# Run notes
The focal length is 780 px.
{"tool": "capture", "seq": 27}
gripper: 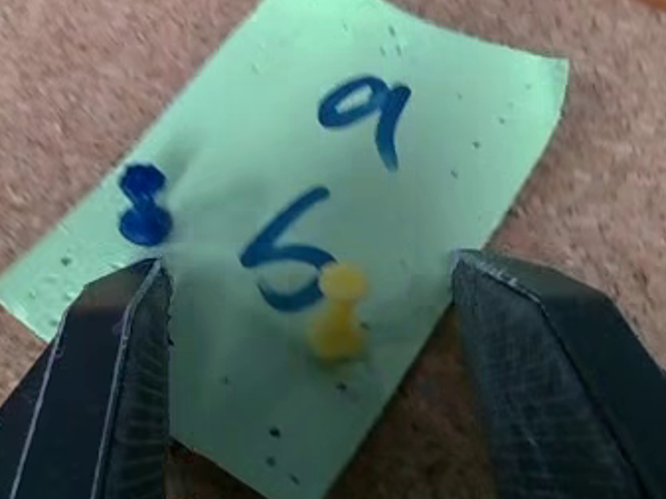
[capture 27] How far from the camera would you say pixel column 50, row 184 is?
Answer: 11.2 cm
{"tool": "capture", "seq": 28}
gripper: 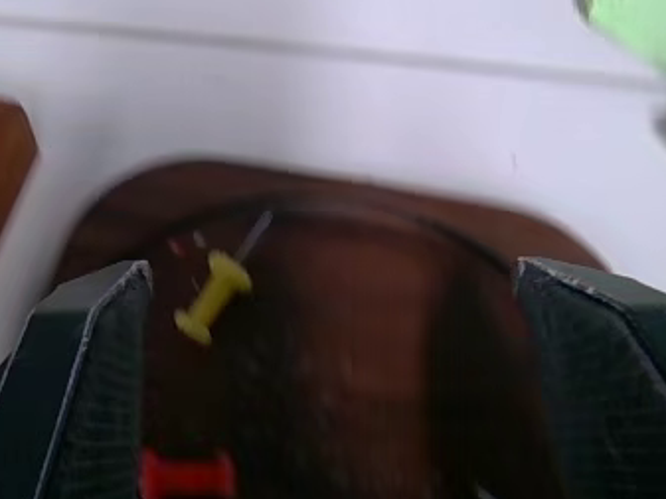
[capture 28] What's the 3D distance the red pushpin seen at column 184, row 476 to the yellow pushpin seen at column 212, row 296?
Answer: 2.9 cm
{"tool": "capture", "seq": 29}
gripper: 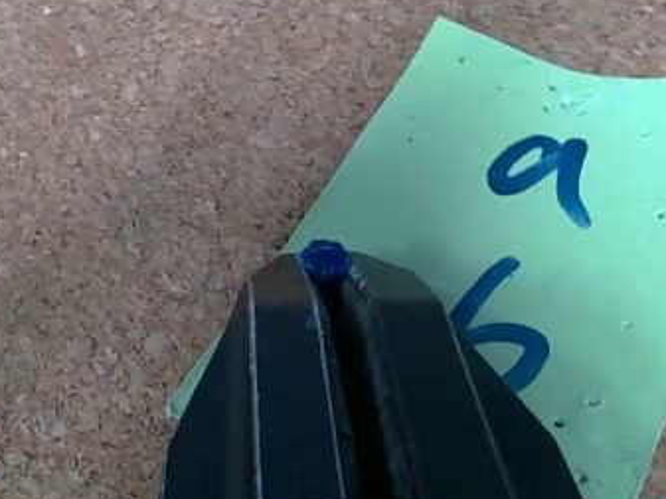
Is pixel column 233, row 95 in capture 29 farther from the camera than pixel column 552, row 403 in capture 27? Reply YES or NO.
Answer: YES
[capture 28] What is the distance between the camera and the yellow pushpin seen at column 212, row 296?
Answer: 12.5 cm
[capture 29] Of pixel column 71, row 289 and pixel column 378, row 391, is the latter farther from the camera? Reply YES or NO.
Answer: NO
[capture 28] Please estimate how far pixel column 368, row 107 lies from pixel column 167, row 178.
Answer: 4.9 cm
